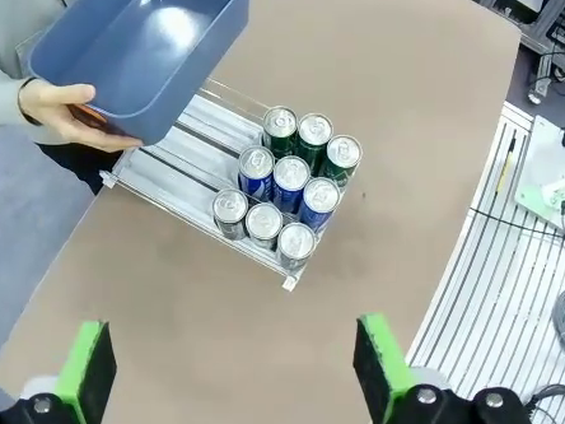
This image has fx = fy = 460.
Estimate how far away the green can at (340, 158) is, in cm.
67.6
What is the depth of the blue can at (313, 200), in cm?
64.9
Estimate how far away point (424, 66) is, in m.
0.85
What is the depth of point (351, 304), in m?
0.71
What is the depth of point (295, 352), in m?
0.69
